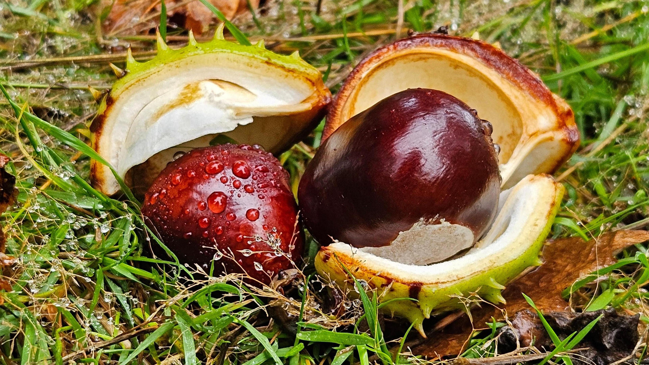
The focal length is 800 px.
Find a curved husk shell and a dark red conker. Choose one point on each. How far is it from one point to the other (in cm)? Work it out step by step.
Curved husk shell: at (474, 84), depth ≈ 16.6 cm
Dark red conker: at (401, 171), depth ≈ 13.5 cm
Difference across the image ≈ 2.6 cm
Depth difference = 16.6 - 13.5 = 3.1 cm
Total distance = √(difference across the image² + depth difference²) = √(2.6² + 3.1²) = 4.0 cm
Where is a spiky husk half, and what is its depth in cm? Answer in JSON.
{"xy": [463, 270], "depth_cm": 13.7}
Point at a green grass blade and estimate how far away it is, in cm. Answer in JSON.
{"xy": [335, 338], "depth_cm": 13.3}
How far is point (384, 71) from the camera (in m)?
0.168
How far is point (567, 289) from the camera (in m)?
0.149
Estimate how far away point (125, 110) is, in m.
0.150
